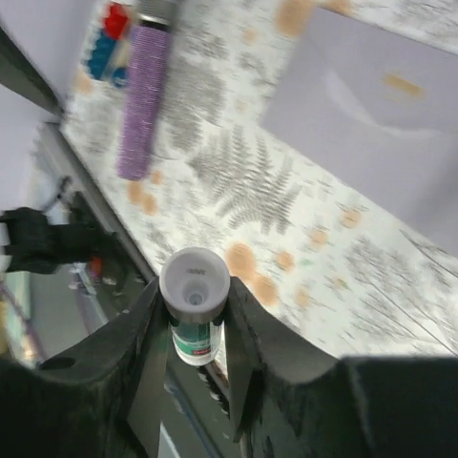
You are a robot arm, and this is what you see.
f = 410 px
What's the grasp width for the white cap near [196, 277]?
A. 2.1 cm B. 3.8 cm
A.
Which is further into the scene, the envelope or the white cap near [196, 277]?
A. the envelope B. the white cap
A.
how far is it the envelope near [446, 135] to the white cap near [196, 277]
A. 15.1 cm B. 23.8 cm
B.
